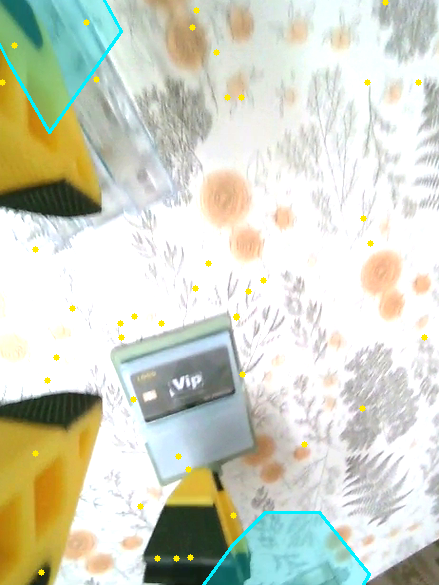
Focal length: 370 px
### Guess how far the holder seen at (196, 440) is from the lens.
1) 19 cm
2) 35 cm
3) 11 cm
2)

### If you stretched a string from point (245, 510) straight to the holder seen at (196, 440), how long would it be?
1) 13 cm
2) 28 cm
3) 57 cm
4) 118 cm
1)

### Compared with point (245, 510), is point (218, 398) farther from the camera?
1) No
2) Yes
1)

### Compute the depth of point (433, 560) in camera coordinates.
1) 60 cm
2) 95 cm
1)

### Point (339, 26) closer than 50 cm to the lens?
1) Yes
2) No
1)

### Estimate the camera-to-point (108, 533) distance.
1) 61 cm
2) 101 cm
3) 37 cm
3)

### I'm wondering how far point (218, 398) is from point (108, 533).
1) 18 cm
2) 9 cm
1)

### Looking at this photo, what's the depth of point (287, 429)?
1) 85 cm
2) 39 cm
2)

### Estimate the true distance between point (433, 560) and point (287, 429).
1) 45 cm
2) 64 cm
1)

